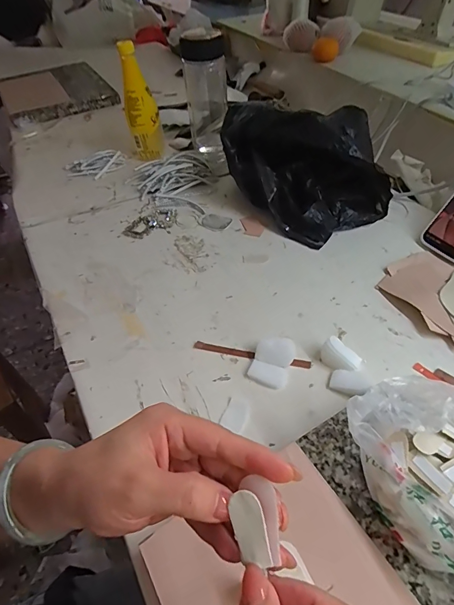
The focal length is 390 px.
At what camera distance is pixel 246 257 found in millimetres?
588

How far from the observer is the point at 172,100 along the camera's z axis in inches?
46.19

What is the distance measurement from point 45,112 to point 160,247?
67.9 centimetres

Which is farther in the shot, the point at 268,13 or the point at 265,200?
the point at 268,13

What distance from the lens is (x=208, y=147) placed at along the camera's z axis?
811 mm

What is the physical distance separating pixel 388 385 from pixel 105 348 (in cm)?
32.5

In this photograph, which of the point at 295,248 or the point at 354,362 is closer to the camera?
the point at 354,362

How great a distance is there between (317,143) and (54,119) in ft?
2.490

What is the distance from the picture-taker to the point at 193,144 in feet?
2.704

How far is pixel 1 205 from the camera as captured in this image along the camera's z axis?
6.693 ft

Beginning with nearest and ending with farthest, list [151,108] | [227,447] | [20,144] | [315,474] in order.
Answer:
[227,447] → [315,474] → [151,108] → [20,144]

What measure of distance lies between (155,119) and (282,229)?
36.5 centimetres

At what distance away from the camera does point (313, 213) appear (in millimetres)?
608

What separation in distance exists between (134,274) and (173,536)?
14.27 inches

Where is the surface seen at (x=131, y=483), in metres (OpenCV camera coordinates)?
(-0.051, 0.096, 0.206)

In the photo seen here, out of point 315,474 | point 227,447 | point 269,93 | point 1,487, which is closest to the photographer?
point 227,447

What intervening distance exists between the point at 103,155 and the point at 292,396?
64.6 cm

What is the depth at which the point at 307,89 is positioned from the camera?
102.0 cm

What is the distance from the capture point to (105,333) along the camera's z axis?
502mm

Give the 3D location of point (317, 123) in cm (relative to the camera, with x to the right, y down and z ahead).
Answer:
(14.2, -27.9, 60.6)

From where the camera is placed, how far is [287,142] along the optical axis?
2.003 ft

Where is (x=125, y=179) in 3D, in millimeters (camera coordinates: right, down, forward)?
(-199, -242, 763)

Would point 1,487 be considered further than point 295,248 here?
No
